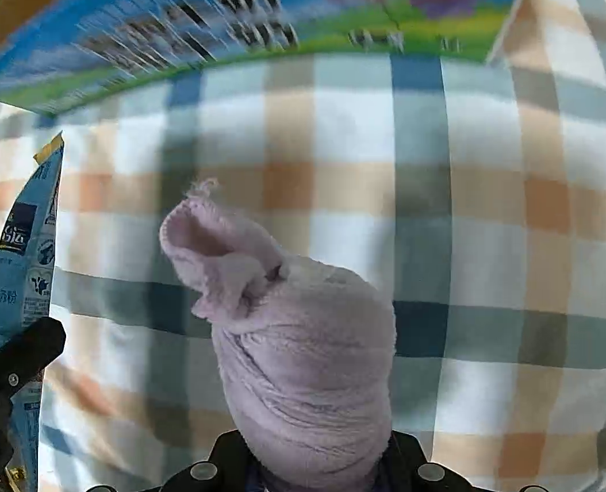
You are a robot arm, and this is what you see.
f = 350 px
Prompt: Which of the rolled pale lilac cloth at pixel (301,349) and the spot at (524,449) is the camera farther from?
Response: spot at (524,449)

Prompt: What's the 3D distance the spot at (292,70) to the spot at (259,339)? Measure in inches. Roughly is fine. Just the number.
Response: 7

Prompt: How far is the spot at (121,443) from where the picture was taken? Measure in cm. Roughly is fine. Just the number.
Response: 19

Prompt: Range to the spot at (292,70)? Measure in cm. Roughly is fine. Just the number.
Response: 18

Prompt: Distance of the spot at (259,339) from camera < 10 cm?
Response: yes

